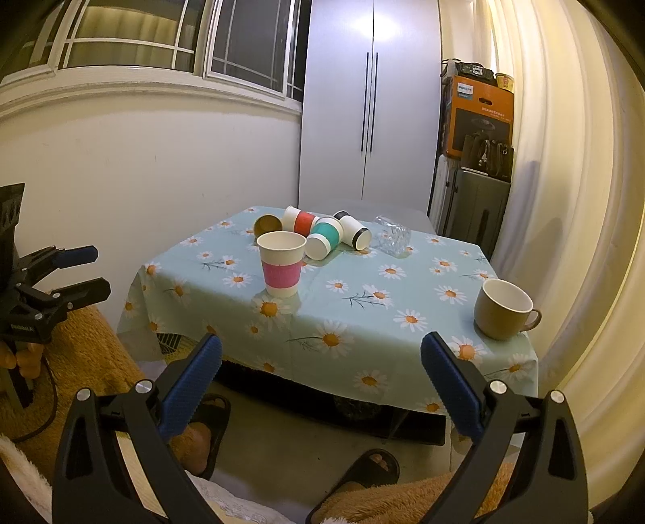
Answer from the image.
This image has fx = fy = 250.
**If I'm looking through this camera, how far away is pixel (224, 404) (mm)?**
581 millimetres

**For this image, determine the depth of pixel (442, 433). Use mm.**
490 millimetres

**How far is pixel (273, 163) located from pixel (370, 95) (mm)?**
853 millimetres

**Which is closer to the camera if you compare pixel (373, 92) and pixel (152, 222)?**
pixel (152, 222)

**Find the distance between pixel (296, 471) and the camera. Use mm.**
447 millimetres

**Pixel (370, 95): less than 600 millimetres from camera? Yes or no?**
no

